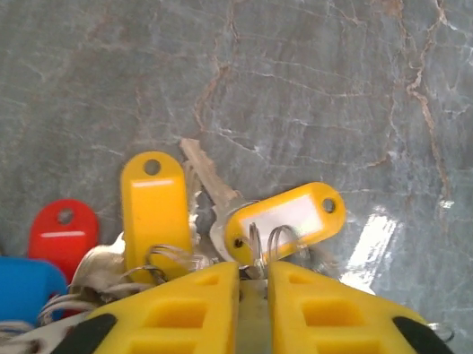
Forward gap along the tool axis between gripper tips and the bare silvery blade located at (207,178) in cm? Number only. 4.8
Checking alignment with the bare silvery blade located at (207,178): does the arm go left or right? left
